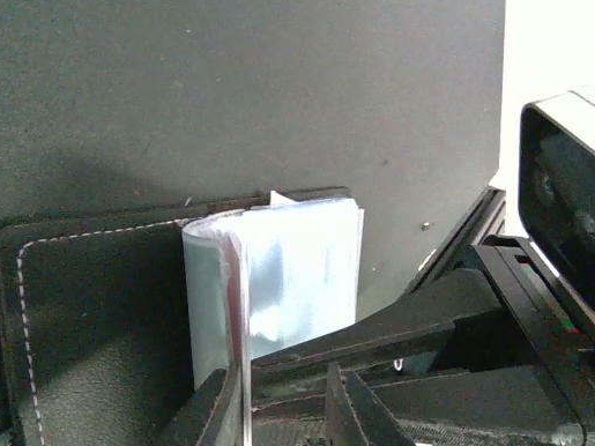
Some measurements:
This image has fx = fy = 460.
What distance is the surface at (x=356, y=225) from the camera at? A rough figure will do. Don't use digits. twenty centimetres
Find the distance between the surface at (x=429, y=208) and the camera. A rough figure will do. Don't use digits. thirty-four centimetres
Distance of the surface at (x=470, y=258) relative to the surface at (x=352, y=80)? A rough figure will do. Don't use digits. eleven centimetres
